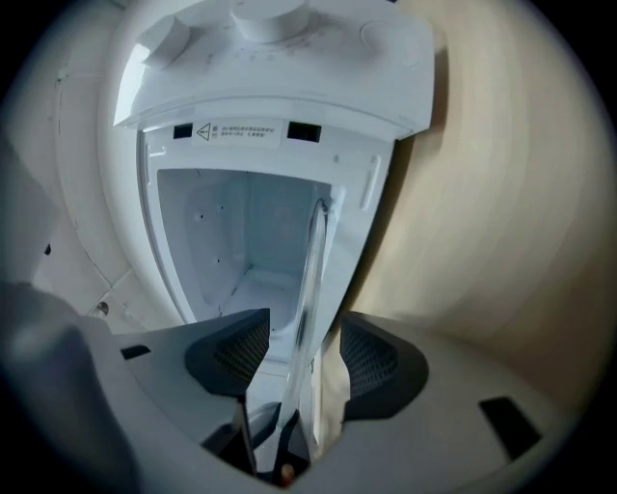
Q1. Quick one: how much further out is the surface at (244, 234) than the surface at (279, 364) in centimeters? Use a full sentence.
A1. Behind the surface at (279, 364), at a greater camera distance, sits the surface at (244, 234), by 15.9 centimeters.

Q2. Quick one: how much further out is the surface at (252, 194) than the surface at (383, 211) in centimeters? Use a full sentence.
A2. Behind the surface at (383, 211), at a greater camera distance, sits the surface at (252, 194), by 21.1 centimeters.

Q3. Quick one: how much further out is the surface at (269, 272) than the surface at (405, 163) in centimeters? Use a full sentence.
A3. Behind the surface at (405, 163), at a greater camera distance, sits the surface at (269, 272), by 33.1 centimeters.

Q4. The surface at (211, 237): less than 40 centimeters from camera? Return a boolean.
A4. true

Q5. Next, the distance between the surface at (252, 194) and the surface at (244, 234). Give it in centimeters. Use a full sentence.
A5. The distance of the surface at (252, 194) from the surface at (244, 234) is about 11.1 centimeters.

